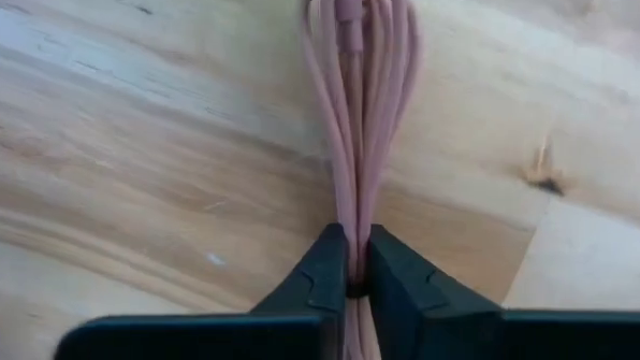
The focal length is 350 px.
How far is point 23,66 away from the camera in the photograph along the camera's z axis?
0.11 meters

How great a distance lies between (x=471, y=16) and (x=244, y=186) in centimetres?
9.3

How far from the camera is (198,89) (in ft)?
0.37

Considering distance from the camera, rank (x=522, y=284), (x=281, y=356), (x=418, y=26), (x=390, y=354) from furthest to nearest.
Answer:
1. (x=522, y=284)
2. (x=418, y=26)
3. (x=390, y=354)
4. (x=281, y=356)

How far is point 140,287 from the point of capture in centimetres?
12.2

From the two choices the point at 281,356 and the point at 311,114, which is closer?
the point at 281,356

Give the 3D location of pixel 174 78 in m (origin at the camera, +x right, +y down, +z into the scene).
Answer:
(-0.047, -0.032, 0.111)

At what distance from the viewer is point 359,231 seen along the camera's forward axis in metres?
0.10

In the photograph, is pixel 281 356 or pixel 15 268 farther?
pixel 15 268

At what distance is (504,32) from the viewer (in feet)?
0.37

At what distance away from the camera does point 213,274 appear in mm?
123

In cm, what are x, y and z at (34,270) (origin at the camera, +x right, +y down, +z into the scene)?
(-9.8, 3.1, 12.0)

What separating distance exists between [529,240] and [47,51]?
0.569 ft

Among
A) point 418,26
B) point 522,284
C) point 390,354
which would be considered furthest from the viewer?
point 522,284

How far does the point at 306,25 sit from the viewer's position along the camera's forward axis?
10.7 cm

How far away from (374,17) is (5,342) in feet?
0.55

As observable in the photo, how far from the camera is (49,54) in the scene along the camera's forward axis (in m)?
0.11

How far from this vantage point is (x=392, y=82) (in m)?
0.10

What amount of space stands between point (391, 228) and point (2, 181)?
0.13 meters

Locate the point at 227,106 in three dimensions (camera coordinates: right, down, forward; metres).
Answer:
(-0.030, -0.024, 0.113)

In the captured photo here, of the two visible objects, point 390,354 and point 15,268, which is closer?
point 390,354

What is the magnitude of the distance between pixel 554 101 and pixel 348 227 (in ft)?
0.27

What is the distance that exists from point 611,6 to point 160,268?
175 millimetres
